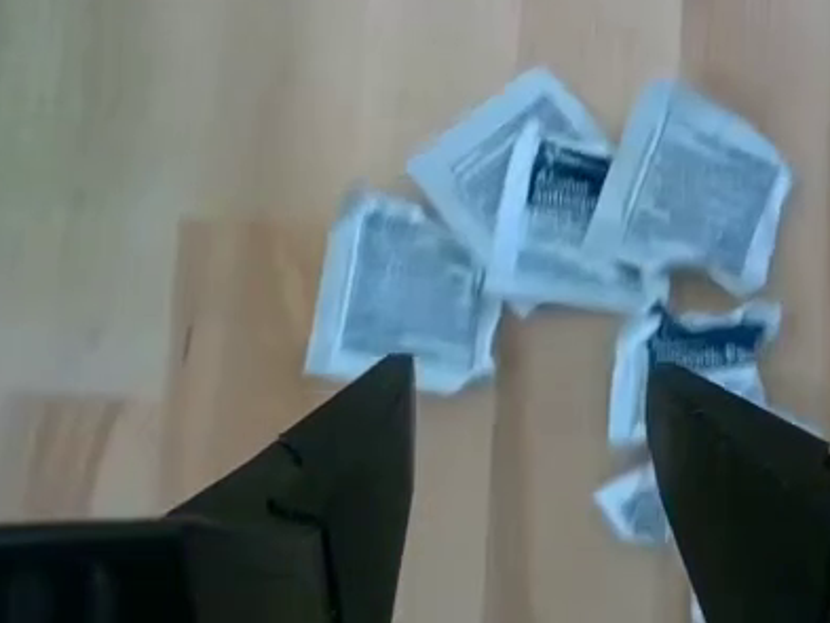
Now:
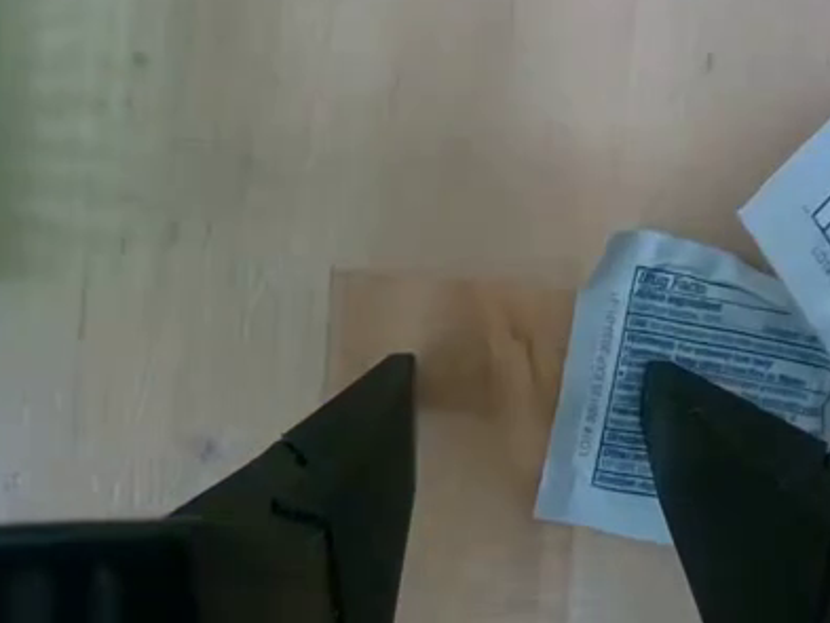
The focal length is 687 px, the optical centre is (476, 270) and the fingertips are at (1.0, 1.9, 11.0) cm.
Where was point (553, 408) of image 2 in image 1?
[317, 303]
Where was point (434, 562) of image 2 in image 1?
[236, 408]
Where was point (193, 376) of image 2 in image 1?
[87, 292]
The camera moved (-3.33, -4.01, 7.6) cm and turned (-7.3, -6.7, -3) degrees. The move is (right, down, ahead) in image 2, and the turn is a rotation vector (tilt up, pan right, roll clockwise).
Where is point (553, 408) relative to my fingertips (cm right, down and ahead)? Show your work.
Same point in image 1: (317, 303)
Lens distortion: small
With the camera's turn undone = (317, 303) rotated by (7.3, 6.7, 3) degrees = (400, 209)
Shift in y = 209 - 408 = -199 px
Pixels from centre = 209 - 270 = -61 px
Depth = (focal length * move down - pixels from centre * move ahead) / shift = (687 * (-4.01) - (-61) * 7.6) / (-199) = (-2754.87 - (-463.6)) / (-199) = -2291.27 / (-199) = 11.5 cm
Right of the camera = (x - centre x) * depth / focal length = (553 - 476) * 11.5 / 687 = 1.3 cm
Down from the camera = (y - centre y) * depth / focal length = (408 - 270) * 11.5 / 687 = 2.3 cm
Offset = (right, down, depth) - fingertips = (1.3, 2.3, 11.5) - (1.0, 1.9, 11.0) = (0.3, 0.4, 0.5) cm
Between the fingers? yes
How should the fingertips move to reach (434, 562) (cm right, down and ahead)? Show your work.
Same point in image 1: (236, 408)
Lens distortion: small
With the camera's turn undone = (236, 408) rotated by (7.3, 6.7, 3) degrees = (322, 306)
Shift in y = 306 - 562 = -256 px
Pixels from centre = 306 - 270 = 36 px
Depth = (focal length * move down - pixels from centre * move ahead) / shift = (687 * (-4.01) - 36 * 7.6) / (-256) = (-2754.87 - 273.6) / (-256) = -3028.47 / (-256) = 11.8 cm
Right of the camera = (x - centre x) * depth / focal length = (434 - 476) * 11.8 / 687 = -0.7 cm
Down from the camera = (y - centre y) * depth / focal length = (562 - 270) * 11.8 / 687 = 5.0 cm
Offset = (right, down, depth) - fingertips = (-0.7, 5.0, 11.8) - (1.0, 1.9, 11.0) = (-1.7, 3.1, 0.8) cm
Between the fingers? no
